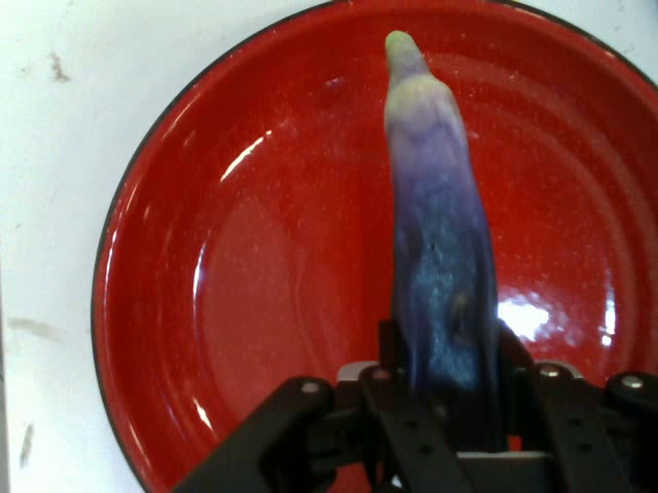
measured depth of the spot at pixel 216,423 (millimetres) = 262
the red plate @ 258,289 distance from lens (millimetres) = 274
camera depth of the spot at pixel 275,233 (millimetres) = 277
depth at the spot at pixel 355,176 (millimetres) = 275
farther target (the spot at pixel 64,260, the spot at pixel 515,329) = spot at pixel 64,260
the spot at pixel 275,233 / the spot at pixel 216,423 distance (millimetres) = 85
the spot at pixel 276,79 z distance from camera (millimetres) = 272
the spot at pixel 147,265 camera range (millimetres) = 268
